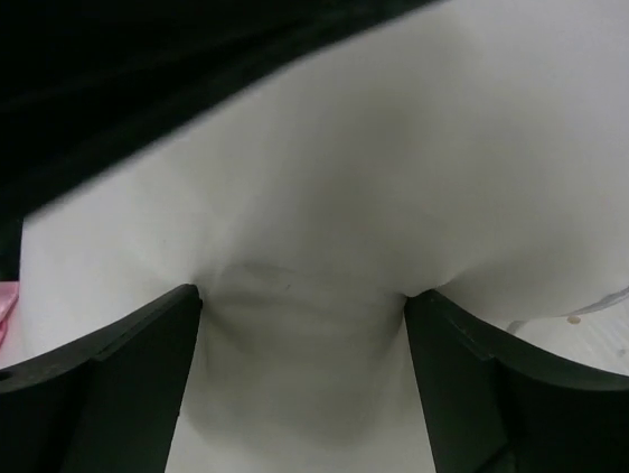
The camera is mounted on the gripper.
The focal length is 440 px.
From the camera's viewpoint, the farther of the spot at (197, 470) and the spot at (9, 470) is the spot at (197, 470).
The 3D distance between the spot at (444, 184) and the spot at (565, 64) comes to 6.2 centimeters.
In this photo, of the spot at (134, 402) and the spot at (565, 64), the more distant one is the spot at (565, 64).
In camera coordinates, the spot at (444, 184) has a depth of 13.3 centimeters.
